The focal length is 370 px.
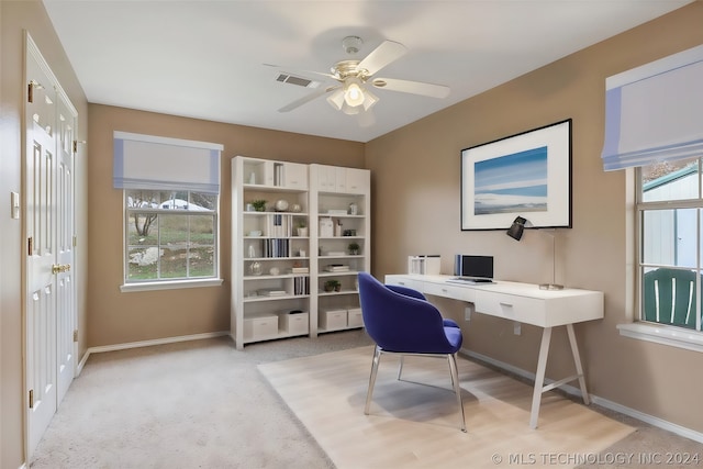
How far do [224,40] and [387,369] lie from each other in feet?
9.40

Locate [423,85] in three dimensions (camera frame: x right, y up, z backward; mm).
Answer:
(472, 979, -2438)

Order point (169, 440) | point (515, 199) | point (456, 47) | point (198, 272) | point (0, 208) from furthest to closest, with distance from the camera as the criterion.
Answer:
point (198, 272)
point (515, 199)
point (456, 47)
point (169, 440)
point (0, 208)

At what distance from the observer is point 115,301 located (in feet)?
12.6

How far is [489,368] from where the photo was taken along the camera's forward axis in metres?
3.29

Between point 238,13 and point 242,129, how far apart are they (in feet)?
7.61

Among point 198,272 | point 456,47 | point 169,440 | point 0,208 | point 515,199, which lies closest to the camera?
point 0,208

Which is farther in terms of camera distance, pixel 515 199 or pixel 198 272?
pixel 198 272

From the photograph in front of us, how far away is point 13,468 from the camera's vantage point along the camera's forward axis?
170 centimetres

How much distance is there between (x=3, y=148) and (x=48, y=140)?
31.6 inches

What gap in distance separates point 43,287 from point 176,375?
1370 mm

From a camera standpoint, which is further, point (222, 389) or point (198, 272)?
point (198, 272)

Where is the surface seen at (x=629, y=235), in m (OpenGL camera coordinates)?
(1.83, -0.01, -2.44)

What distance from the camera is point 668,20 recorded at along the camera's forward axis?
2223 millimetres

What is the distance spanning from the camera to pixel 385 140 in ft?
15.9

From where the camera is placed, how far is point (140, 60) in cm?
284

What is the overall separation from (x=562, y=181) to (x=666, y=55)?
93 cm

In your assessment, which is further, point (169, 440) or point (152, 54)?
point (152, 54)

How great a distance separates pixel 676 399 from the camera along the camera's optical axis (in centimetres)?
220

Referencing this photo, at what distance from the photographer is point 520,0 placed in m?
2.11

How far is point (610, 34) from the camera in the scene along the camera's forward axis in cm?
246

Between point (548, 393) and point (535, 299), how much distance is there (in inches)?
37.2

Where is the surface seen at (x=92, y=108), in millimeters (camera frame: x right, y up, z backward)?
(-2592, 1266, -3727)
